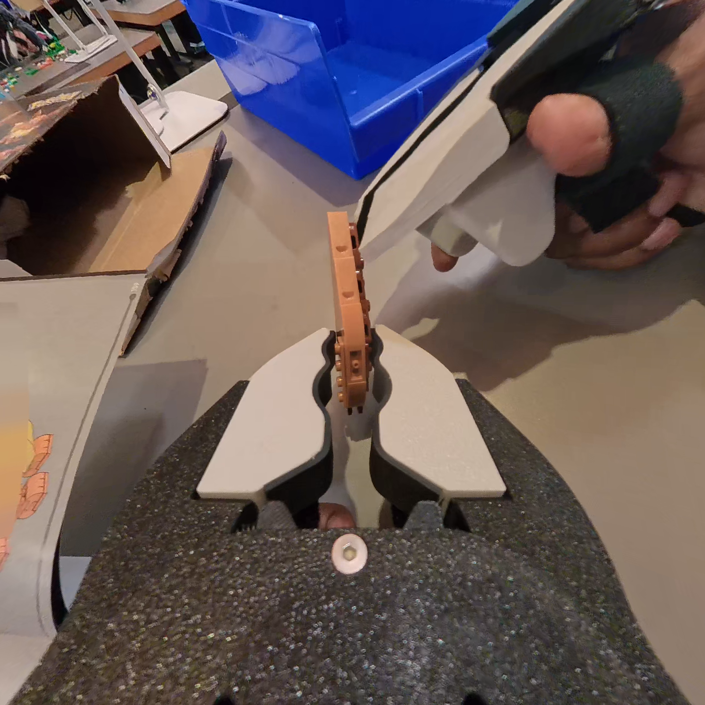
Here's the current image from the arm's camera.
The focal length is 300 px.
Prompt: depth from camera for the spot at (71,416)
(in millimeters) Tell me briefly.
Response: The camera is separated from the spot at (71,416) by 119 mm.

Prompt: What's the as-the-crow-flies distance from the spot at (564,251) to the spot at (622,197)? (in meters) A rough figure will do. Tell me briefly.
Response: The straight-line distance between the spot at (564,251) and the spot at (622,197) is 0.04 m.

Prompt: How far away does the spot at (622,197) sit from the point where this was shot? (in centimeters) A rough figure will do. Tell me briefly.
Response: The spot at (622,197) has a depth from the camera of 11 cm.

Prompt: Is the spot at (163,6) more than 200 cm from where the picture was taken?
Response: nope

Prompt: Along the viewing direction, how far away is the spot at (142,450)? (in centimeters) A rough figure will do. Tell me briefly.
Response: The camera sees the spot at (142,450) at a depth of 18 cm.

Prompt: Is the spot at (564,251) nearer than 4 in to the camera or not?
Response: nope

